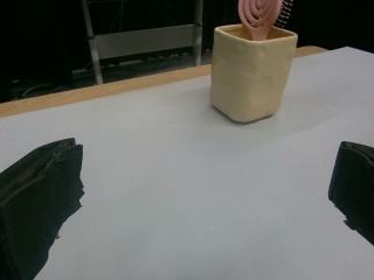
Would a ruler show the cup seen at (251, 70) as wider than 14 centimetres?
No
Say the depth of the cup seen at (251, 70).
29.7 centimetres
